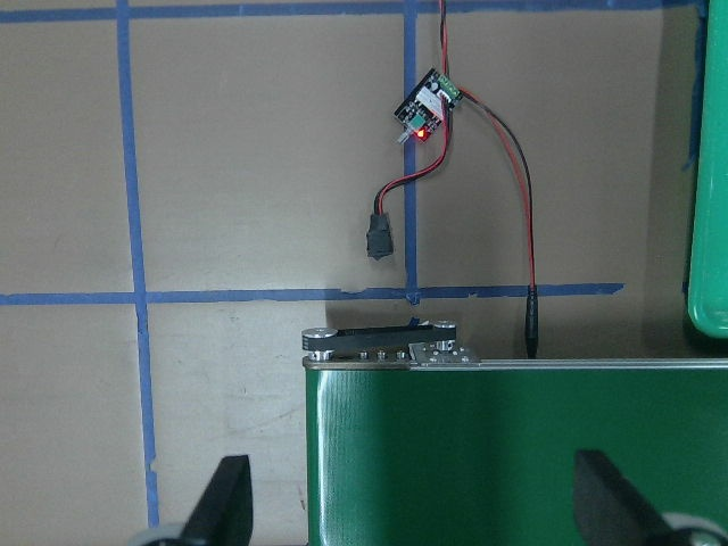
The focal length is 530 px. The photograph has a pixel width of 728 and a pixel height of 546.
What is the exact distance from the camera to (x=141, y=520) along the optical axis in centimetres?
48.4

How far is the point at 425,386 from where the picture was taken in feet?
1.299

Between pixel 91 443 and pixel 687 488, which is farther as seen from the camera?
pixel 91 443

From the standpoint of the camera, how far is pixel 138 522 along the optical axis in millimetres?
485

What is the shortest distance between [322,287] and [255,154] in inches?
5.02

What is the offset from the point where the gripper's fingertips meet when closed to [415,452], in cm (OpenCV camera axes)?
(2.5, 7.7, 24.1)

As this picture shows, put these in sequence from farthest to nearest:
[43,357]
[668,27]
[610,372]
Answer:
[43,357]
[668,27]
[610,372]

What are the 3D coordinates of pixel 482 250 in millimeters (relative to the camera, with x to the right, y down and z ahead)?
(100, -21, 458)

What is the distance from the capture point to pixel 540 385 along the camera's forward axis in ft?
1.299

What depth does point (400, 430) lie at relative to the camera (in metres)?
0.399

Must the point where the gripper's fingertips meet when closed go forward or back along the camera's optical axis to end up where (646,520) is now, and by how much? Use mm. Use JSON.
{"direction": "back", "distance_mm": 51}

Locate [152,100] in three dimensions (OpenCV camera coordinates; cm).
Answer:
(-18.1, -14.8, 44.6)

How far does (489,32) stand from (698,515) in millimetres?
419

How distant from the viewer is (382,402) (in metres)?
0.397

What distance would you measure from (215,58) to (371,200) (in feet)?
0.578

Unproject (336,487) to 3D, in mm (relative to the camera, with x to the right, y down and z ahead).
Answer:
(-24, 162, 404)

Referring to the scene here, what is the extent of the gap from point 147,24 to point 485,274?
0.355 metres

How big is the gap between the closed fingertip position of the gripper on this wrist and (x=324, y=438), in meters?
0.253

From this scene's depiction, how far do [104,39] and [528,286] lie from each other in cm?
41.7

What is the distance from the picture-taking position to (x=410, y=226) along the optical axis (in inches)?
17.94

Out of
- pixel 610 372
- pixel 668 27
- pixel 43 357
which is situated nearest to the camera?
pixel 610 372

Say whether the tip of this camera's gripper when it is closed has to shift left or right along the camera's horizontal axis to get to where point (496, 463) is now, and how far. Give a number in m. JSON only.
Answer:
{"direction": "right", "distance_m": 0.086}

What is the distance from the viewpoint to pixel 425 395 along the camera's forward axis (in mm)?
397

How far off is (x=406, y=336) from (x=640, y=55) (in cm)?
30.6

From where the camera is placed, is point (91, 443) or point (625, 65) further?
point (91, 443)

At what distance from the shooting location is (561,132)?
0.447 meters
